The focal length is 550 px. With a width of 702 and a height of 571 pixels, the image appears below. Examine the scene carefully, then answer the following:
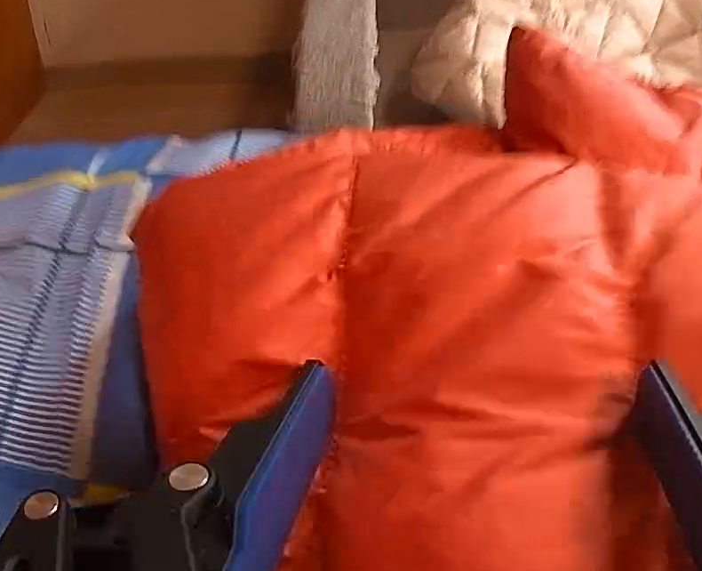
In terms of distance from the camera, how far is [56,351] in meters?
0.21

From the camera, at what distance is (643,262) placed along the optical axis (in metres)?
0.14

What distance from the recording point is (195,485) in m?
0.08

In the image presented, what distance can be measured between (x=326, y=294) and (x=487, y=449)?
0.06 m

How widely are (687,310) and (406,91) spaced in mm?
558

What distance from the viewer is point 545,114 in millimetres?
227

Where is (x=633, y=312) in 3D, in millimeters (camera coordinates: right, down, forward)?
(71, 8, 127)

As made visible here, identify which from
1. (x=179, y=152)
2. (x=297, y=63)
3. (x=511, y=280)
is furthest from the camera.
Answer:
(x=297, y=63)

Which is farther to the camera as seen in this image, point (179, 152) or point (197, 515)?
point (179, 152)

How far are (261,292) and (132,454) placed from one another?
90mm

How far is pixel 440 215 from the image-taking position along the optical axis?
0.513 feet

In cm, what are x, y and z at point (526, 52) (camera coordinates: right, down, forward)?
(8.2, -11.3, 24.0)

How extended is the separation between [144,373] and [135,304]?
3.3 cm

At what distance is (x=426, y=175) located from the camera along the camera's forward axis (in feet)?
0.56

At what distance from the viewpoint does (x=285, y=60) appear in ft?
4.09

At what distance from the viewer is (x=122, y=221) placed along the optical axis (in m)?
0.25

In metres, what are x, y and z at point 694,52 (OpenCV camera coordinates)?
(0.472, -0.328, 0.615)

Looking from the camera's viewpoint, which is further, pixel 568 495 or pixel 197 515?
pixel 568 495

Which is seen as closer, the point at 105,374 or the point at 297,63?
the point at 105,374

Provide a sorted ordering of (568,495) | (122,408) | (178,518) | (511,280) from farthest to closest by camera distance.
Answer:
(122,408), (511,280), (568,495), (178,518)

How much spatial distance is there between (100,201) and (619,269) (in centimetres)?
23.9

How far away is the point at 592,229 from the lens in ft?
0.48

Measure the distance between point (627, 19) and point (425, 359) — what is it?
0.69 m
